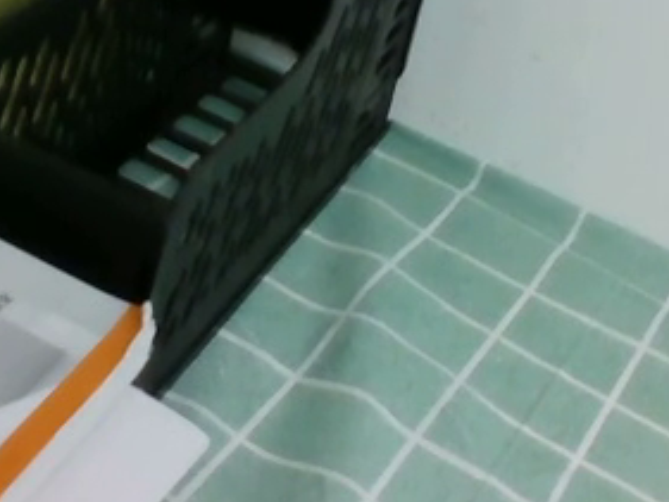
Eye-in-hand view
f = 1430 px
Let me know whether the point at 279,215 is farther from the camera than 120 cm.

No.

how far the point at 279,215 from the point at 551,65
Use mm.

About 151 mm apart.

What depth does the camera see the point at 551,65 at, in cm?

Somewhere near 60.1 cm.

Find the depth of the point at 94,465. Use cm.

It's roughly 35.6 cm from the lens.

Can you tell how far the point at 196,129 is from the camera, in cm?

Roughly 60.2 cm from the viewpoint.

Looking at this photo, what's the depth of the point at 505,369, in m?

The camera is 0.530 m from the point at 505,369.

